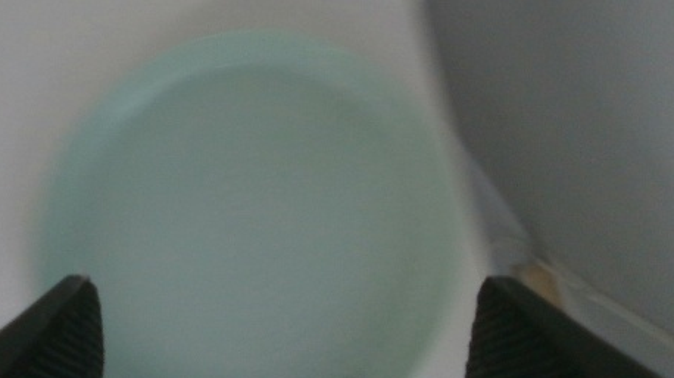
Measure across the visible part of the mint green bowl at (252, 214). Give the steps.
Actual size ≈ 19.1 cm
Edges: (42, 221), (457, 218)
Size in the image = √((457 - 42)² + (221 - 218)²) = 415 px
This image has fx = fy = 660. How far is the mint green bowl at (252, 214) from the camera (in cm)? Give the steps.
Depth = focal length · actual size / size in the image = 660 · 19.1 / 415 = 30.4 cm
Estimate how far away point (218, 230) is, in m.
0.31
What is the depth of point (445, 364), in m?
0.29
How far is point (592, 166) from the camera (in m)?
0.50
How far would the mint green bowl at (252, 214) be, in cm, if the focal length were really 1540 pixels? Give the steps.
Depth = focal length · actual size / size in the image = 1540 · 19.1 / 415 = 70.9 cm
